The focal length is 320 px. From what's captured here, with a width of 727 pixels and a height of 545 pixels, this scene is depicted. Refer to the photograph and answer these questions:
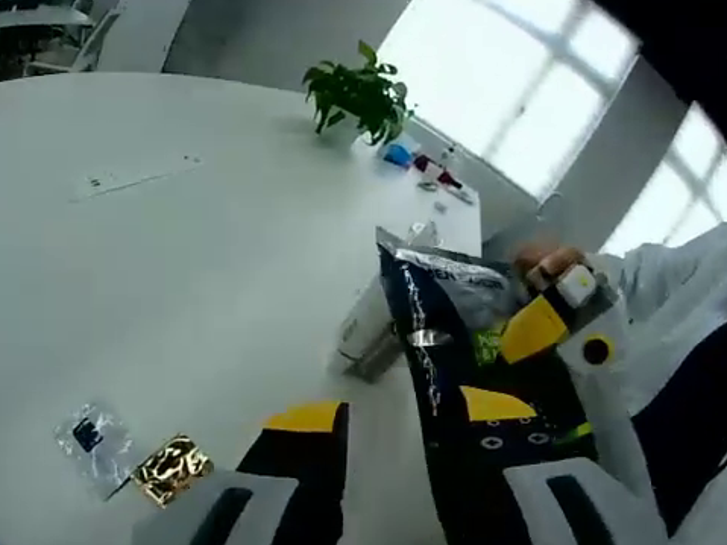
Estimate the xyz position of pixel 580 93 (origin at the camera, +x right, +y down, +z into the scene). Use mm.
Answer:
(1657, -1360, 1773)

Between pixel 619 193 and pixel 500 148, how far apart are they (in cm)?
111.1

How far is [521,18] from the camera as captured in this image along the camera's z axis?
5.509ft

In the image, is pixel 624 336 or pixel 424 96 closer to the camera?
pixel 624 336

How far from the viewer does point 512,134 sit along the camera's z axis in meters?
2.108

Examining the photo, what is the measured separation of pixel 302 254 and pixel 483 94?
2283 millimetres

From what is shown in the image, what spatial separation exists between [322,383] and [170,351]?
154 millimetres

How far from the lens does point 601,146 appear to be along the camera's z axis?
6.115 ft

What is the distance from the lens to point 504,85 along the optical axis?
1970mm

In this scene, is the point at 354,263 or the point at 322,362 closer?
the point at 322,362

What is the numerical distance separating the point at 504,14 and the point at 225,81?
7.109 ft

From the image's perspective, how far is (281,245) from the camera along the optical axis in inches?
18.28

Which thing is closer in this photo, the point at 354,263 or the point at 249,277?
the point at 249,277

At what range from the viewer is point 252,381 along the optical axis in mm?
276

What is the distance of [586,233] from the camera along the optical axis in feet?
7.106

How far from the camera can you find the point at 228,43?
7.764 ft

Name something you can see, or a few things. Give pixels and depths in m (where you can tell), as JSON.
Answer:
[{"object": "potted plant", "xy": [358, 94], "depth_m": 0.893}, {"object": "paper", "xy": [125, 179], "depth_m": 0.363}, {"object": "gold packet", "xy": [172, 466], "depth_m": 0.176}, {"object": "small clear packet", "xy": [93, 431]}, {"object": "white table", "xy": [125, 292], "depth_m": 0.259}]

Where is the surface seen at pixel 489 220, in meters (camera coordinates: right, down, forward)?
(1.009, -0.407, 2.423)
